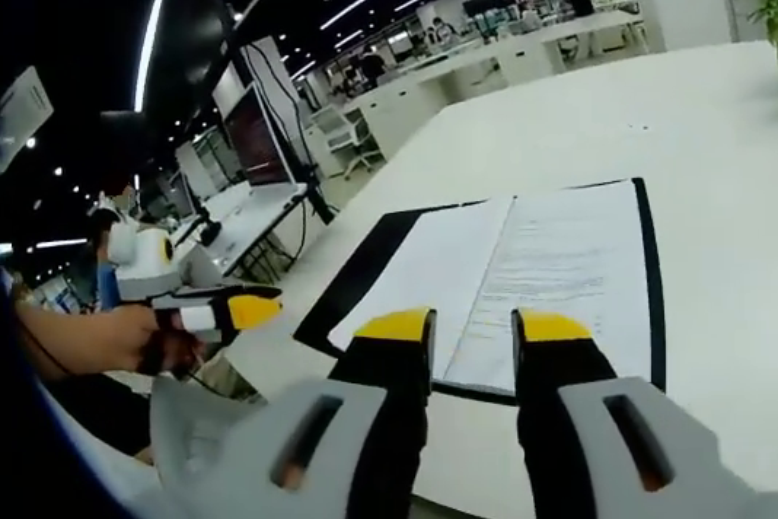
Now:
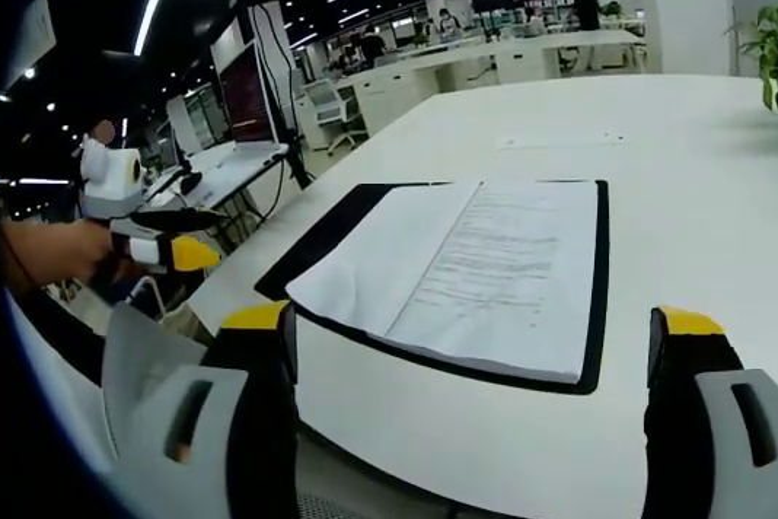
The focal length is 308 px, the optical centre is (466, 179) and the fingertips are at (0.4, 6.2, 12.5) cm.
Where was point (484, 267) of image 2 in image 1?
[534, 291]
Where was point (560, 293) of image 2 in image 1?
[617, 309]
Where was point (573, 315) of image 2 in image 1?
[634, 332]
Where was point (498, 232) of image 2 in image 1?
[543, 250]
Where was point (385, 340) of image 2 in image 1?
[444, 381]
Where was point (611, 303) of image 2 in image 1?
[668, 313]
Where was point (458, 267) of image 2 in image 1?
[507, 294]
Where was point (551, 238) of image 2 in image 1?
[598, 249]
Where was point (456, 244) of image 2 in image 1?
[501, 269]
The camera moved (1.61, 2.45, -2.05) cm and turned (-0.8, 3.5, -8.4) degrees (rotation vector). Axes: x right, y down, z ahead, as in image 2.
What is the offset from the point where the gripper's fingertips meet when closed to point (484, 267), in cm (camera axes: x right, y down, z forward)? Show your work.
Match in image 1: (534, 291)
Lens distortion: too large to triangulate
Depth ≈ 33.0 cm
Right of the camera ≈ 2.0 cm
Down from the camera ≈ 9.7 cm
Offset = (right, down, depth) - fingertips = (2.0, 9.7, 33.0) - (0.4, 6.2, 12.5) = (1.6, 3.5, 20.5) cm
Is that point where the fingertips would close? no
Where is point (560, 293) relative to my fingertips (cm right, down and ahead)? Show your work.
Match in image 1: (617, 309)
Lens distortion: too large to triangulate
Depth ≈ 27.1 cm
Right of the camera ≈ 9.0 cm
Down from the camera ≈ 11.0 cm
Offset = (right, down, depth) - fingertips = (9.0, 11.0, 27.1) - (0.4, 6.2, 12.5) = (8.6, 4.8, 14.6) cm
Is that point where the fingertips would close? no
